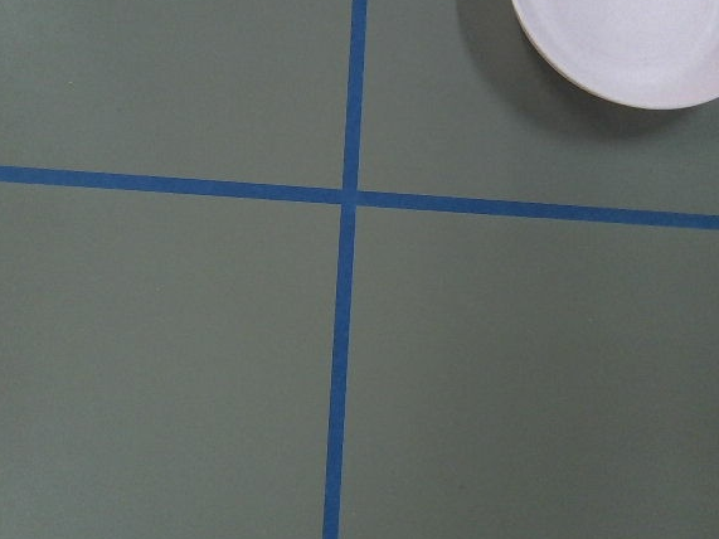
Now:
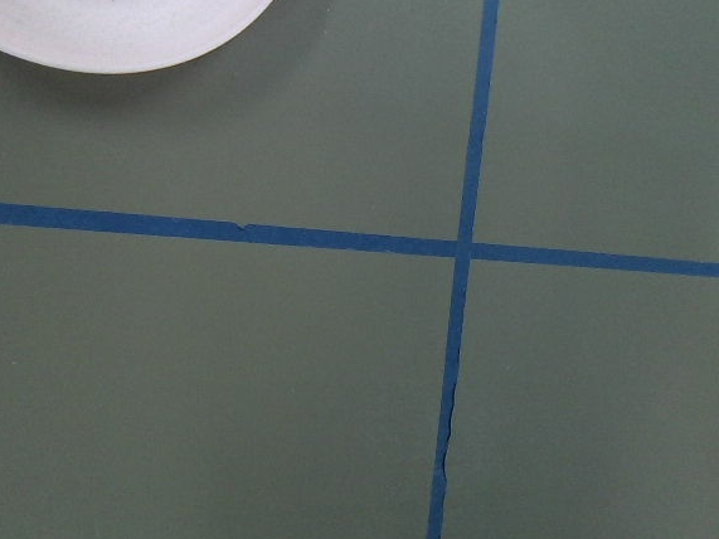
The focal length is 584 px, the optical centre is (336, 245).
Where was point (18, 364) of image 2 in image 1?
[591, 322]
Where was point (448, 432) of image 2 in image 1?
out of view
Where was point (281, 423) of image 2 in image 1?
out of view
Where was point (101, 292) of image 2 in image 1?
[644, 270]
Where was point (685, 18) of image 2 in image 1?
out of view
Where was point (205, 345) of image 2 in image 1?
[717, 312]
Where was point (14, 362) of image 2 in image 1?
[589, 320]
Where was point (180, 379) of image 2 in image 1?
[700, 339]
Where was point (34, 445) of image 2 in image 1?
[602, 384]
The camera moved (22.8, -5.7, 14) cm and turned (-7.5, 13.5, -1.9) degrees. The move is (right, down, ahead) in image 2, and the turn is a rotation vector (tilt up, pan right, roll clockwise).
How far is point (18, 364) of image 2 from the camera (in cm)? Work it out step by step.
Match in image 1: (591, 322)
Lens distortion: small
Without the rotation = (591, 322) rotated by (7.5, -13.5, 1.9) degrees = (437, 248)
Disparity in x = 437 - 18 = 419 px
Pixels from centre = 437 - 336 = 101 px
Depth = (focal length * move right - pixels from centre * move ahead) / disparity = (584 * 22.8 - 101 * 14) / 419 = (13315.2 - 1414) / 419 = 11901.2 / 419 = 28.4 cm
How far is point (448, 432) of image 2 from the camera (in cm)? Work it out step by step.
Match in image 1: out of view, so can't triangulate
Depth by eye ~ 36.2 cm
